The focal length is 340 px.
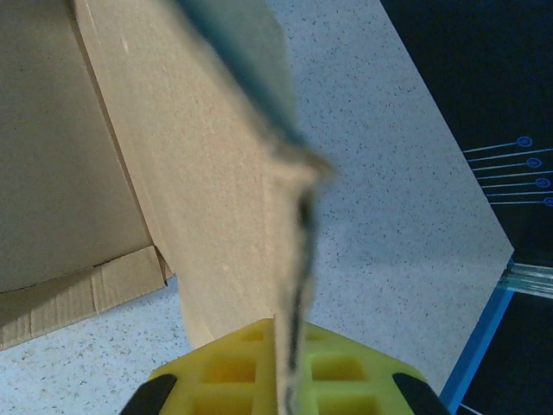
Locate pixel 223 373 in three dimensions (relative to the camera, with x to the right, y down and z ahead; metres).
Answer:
(-0.012, 0.035, 0.072)

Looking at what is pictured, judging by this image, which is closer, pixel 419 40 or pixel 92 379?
pixel 92 379

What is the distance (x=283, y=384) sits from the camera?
0.060 meters

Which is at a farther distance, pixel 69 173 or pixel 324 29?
pixel 324 29

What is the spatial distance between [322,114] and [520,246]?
0.459 m

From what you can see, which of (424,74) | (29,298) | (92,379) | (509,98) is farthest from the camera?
(424,74)

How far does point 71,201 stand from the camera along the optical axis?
249 mm

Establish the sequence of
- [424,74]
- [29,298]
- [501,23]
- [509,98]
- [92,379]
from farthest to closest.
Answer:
[424,74] > [509,98] > [501,23] > [92,379] > [29,298]

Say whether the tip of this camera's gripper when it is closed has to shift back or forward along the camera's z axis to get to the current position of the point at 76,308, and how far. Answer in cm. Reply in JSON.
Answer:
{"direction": "forward", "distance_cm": 14.6}

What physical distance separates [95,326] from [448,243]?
0.468 metres

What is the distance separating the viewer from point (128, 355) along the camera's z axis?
0.949 ft

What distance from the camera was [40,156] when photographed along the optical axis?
0.773 ft

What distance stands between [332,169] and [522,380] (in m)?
0.451

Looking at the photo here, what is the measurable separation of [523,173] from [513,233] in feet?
0.459

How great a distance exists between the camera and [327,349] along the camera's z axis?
0.072 m

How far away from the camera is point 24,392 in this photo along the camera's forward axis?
254 mm

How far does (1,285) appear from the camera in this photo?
0.773 ft

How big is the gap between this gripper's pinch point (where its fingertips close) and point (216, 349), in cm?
2.5

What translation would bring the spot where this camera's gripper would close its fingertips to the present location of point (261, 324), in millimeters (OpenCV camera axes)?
(-5, -6, -8)

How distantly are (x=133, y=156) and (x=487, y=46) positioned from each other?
41.1 centimetres

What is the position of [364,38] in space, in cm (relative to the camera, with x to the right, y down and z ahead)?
(10.8, -21.5, 41.8)

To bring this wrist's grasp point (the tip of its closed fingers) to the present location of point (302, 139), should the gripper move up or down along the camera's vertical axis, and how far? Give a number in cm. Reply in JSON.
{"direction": "up", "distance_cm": 10.9}

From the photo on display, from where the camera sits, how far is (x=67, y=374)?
0.268 metres

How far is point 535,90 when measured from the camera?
0.395 metres

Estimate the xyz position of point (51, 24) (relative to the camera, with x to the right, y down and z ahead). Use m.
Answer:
(-0.153, -0.126, 0.227)

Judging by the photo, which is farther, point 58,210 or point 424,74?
point 424,74

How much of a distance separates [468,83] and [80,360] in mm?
528
